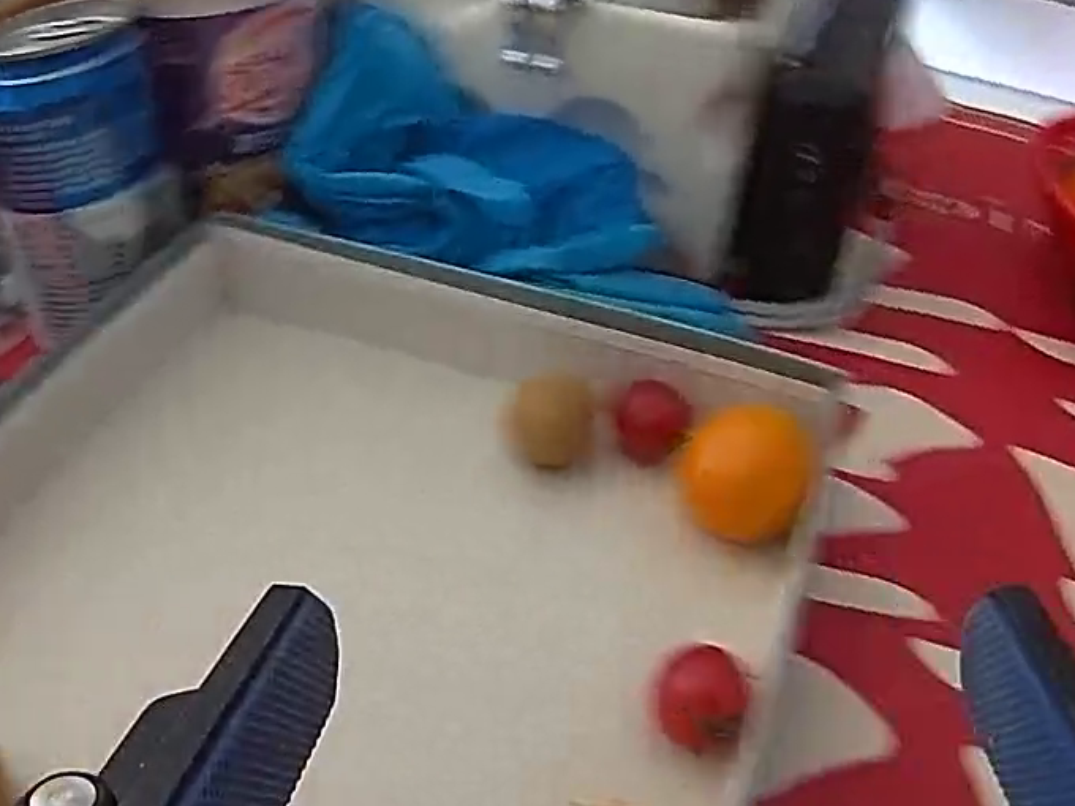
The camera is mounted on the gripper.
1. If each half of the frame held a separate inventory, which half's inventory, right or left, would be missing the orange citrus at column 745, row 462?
Left.
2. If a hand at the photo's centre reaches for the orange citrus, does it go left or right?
Right.
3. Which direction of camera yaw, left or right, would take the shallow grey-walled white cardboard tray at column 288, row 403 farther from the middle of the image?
Right.
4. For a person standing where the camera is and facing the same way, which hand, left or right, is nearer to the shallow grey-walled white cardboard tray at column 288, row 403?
Left.
